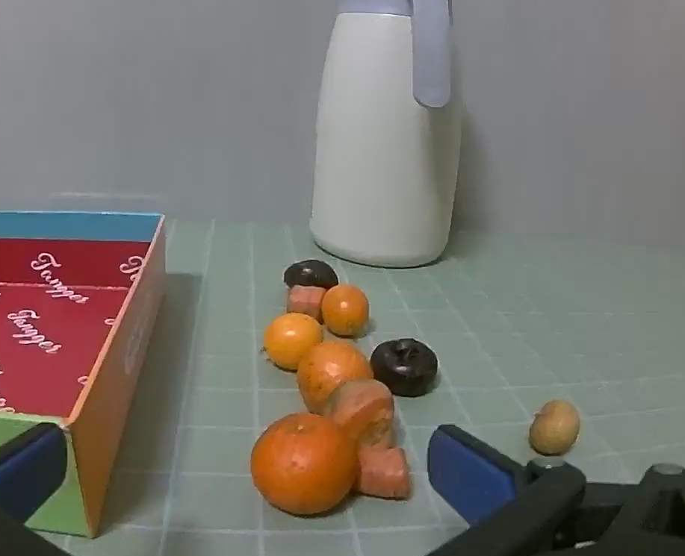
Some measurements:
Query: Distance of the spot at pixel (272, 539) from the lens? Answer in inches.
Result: 7.7
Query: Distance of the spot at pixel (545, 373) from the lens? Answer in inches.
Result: 13.2
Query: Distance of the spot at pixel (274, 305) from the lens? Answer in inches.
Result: 15.4
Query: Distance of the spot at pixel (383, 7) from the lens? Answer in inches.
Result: 16.0
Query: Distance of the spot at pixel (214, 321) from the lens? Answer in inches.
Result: 14.1
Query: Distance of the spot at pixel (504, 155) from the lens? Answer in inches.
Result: 24.3
